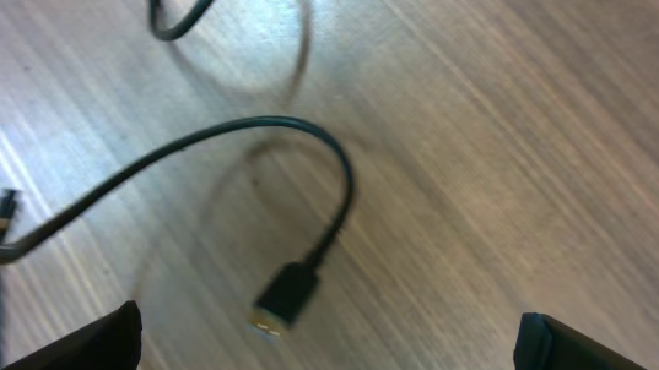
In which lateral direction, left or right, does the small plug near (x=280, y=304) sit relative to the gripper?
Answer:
That's left.
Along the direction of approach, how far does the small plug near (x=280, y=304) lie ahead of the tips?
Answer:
10.3 centimeters in the pointing direction.
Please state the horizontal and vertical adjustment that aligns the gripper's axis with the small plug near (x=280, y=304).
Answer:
You'd move 3.1 centimeters to the left and 8.1 centimeters down.
